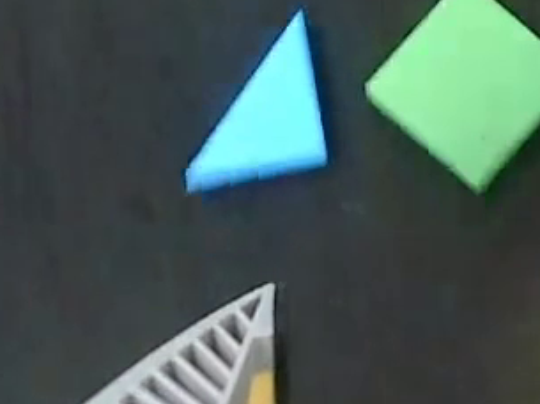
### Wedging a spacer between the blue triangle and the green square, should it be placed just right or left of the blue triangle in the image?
right

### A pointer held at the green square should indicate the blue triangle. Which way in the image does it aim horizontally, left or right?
left

